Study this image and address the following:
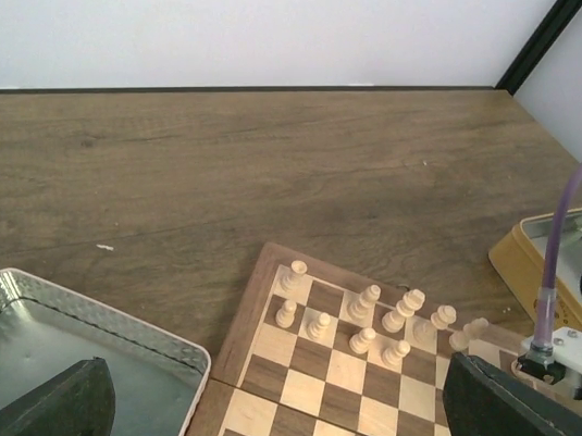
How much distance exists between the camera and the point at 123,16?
505mm

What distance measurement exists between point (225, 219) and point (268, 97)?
0.241 metres

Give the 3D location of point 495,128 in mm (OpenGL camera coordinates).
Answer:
(336, 147, -711)

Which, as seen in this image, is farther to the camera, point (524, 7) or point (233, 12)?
point (524, 7)

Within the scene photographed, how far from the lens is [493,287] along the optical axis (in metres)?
0.479

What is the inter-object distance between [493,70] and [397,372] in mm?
697

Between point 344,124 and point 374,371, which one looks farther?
point 344,124

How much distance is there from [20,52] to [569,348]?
0.609 m

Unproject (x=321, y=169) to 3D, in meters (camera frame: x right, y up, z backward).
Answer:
(0.038, 0.061, -0.536)

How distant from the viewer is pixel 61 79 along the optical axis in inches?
21.03

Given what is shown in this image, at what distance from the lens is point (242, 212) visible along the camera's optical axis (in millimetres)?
458

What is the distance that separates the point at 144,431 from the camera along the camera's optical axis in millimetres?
296

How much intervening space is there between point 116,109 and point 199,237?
0.710 feet

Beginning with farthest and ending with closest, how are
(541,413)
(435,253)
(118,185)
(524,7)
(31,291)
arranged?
(524,7) → (435,253) → (118,185) → (31,291) → (541,413)

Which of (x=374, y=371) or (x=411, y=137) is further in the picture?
(x=411, y=137)

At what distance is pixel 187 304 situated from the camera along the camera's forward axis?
373 mm

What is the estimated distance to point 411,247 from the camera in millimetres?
488

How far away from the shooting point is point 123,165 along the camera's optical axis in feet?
1.505

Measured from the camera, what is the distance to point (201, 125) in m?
0.535

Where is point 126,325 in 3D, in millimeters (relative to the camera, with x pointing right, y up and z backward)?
(-123, -80, -312)

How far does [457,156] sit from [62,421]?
64.0 cm

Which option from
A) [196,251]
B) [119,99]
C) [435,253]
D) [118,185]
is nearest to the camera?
[196,251]

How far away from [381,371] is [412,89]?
0.568 meters
